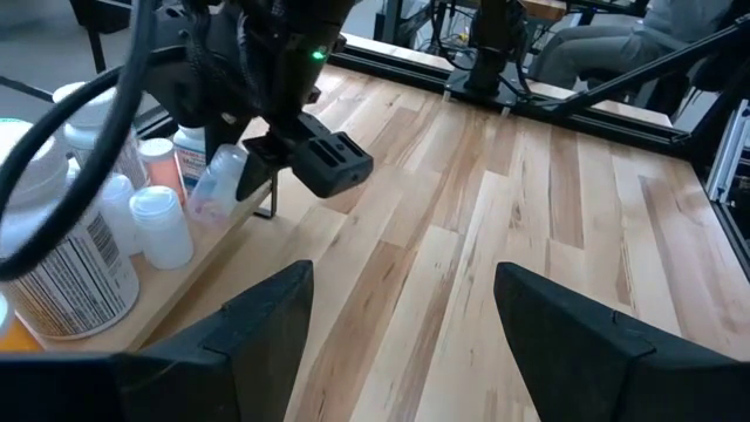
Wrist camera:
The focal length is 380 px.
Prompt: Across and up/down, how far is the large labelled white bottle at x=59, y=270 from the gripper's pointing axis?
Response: Left by 19.3 centimetres, down by 4.9 centimetres.

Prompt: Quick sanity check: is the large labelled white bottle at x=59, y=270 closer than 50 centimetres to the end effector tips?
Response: Yes.

